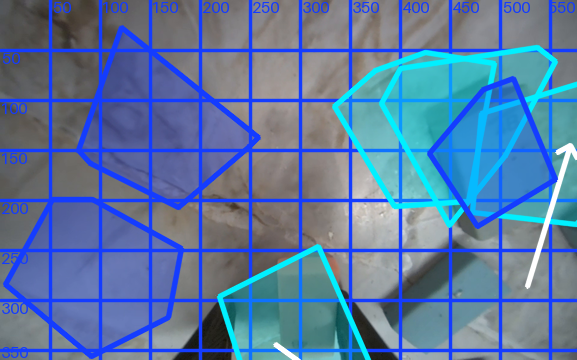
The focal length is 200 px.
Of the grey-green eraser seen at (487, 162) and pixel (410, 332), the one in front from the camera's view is the grey-green eraser seen at (487, 162).
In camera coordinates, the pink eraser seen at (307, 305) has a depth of 3.2 inches.
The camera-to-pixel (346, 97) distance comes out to 2.7 inches.
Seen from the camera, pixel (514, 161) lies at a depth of 2.6 inches.
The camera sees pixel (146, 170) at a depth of 3.0 inches.
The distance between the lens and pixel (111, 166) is 3.0 inches.
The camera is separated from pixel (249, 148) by 2.9 inches.
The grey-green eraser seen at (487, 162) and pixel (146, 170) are 4.7 inches apart.
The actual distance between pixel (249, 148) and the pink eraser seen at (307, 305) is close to 2.5 inches.
